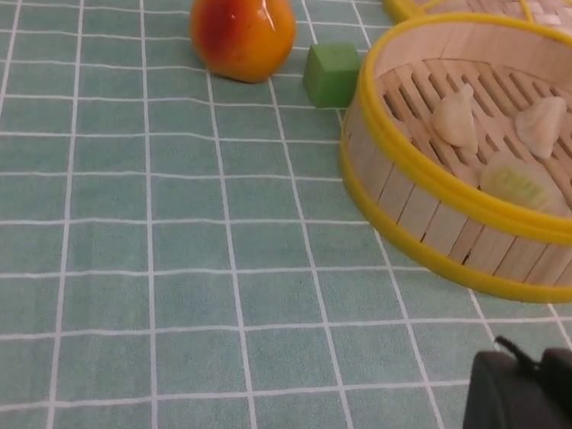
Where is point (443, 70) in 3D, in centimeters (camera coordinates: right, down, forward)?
(12.0, -11.0, 53.5)

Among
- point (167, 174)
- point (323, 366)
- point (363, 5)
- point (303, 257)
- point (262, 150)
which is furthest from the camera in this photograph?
point (363, 5)

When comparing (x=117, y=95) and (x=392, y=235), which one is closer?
(x=392, y=235)

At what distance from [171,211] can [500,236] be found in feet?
0.634

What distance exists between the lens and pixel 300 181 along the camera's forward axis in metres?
0.462

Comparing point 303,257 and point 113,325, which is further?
point 303,257

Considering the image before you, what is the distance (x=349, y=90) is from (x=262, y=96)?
6.6 centimetres

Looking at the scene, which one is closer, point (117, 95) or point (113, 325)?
point (113, 325)

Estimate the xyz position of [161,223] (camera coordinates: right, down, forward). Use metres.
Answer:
(-0.076, 0.005, 0.414)

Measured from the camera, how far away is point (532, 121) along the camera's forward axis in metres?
0.489

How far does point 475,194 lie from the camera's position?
38.3 centimetres

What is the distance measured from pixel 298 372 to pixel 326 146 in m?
0.189

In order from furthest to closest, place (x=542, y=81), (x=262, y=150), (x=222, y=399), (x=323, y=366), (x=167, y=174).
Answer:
(x=542, y=81) → (x=262, y=150) → (x=167, y=174) → (x=323, y=366) → (x=222, y=399)

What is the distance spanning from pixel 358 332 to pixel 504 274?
95 mm

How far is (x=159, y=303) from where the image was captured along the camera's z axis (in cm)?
37.3

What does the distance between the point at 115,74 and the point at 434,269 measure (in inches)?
10.70

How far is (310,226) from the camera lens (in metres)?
0.434

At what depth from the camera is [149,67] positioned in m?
0.522

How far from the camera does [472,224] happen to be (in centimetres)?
39.1

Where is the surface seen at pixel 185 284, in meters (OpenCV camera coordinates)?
(-0.057, 0.039, 0.385)

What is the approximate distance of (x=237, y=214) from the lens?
43.0 cm

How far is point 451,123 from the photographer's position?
1.526 ft

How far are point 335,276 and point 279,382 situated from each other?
8.2 centimetres
